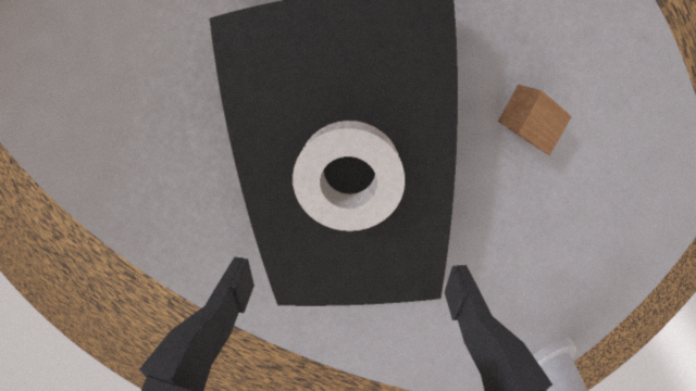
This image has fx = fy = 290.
Prompt: Please report the distance between the lens and the cube at <535, 117>. No need to be exact.
Response: 7 inches

Prompt: Check: the box at <319, 86> nearer than 9 inches to camera? Yes or no?
Response: yes

Prompt: Which has the larger distance to the camera, pixel <293, 285> or pixel <495, 308>?
Response: pixel <495, 308>

Prompt: Assess if pixel <433, 42> is at a larger distance from the camera than pixel <431, 178>. Yes or no?
Response: no

